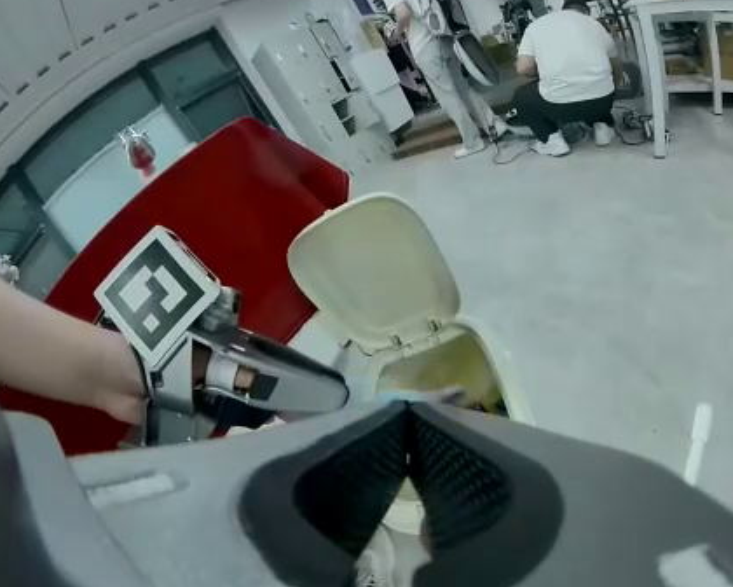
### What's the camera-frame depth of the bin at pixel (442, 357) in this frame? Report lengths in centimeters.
Approx. 39.7 cm

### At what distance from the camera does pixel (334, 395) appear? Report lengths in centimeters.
Approx. 21.8 cm

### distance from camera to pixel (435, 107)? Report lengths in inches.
Approx. 115.4 in

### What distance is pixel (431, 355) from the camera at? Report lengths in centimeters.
Approx. 40.1 cm

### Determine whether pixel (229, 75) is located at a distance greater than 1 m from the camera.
Yes

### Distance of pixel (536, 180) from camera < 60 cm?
No

